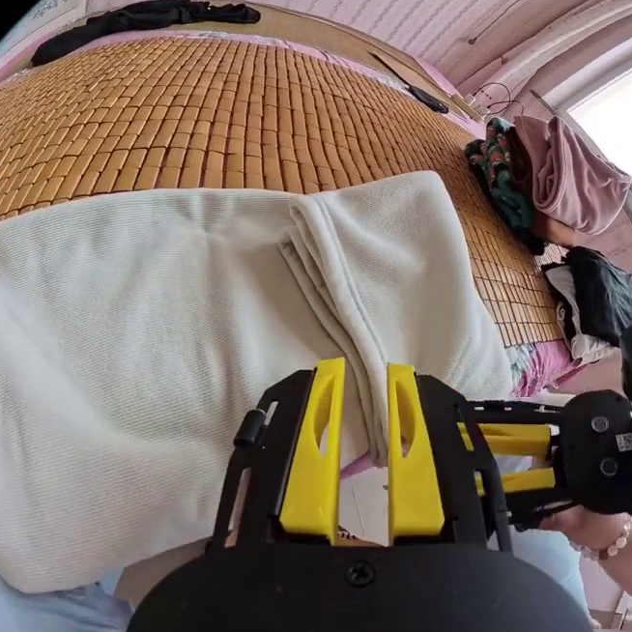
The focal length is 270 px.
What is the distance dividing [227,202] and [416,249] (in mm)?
211

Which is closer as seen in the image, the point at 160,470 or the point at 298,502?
the point at 298,502

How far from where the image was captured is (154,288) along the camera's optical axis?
22.4cm

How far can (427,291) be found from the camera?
0.925 feet

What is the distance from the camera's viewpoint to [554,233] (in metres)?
0.52

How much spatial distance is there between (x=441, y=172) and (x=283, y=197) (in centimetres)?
49.8

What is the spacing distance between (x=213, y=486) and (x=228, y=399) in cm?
6.9

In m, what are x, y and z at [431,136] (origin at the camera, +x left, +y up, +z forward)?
(-0.311, 0.550, 0.679)

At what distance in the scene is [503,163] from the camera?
0.58 meters

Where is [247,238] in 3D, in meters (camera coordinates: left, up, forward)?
(0.072, 0.081, 0.281)

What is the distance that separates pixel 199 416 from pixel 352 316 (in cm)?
15.3

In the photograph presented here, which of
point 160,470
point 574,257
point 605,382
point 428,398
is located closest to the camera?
point 428,398

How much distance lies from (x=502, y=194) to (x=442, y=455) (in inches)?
31.56

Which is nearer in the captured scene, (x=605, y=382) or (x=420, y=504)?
(x=420, y=504)

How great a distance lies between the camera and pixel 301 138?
16.97 inches

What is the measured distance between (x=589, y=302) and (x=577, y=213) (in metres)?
0.25

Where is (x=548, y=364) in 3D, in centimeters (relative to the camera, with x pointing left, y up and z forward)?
(-52.9, -9.5, 46.6)

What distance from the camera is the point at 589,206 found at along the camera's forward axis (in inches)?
18.59

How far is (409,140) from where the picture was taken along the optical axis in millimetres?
598

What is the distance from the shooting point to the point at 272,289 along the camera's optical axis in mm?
264

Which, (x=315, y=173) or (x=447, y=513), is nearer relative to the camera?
(x=447, y=513)

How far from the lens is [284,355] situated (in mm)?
237

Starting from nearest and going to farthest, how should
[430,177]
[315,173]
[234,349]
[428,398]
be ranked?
[428,398], [234,349], [430,177], [315,173]
